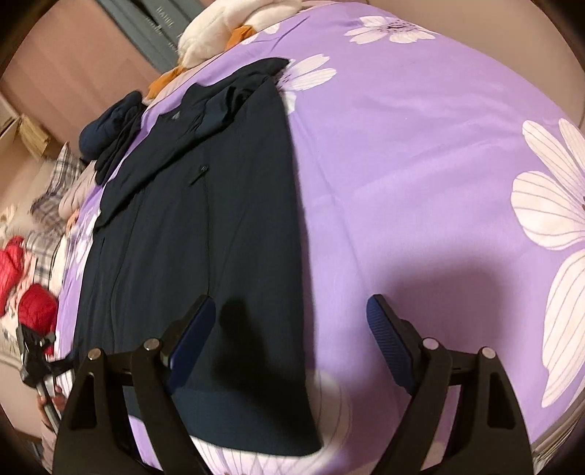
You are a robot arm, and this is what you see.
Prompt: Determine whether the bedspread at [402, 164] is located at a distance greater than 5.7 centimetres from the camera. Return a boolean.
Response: True

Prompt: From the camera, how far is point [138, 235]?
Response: 24.2 centimetres

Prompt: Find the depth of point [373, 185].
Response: 14.2 centimetres

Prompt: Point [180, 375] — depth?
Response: 6.5 centimetres

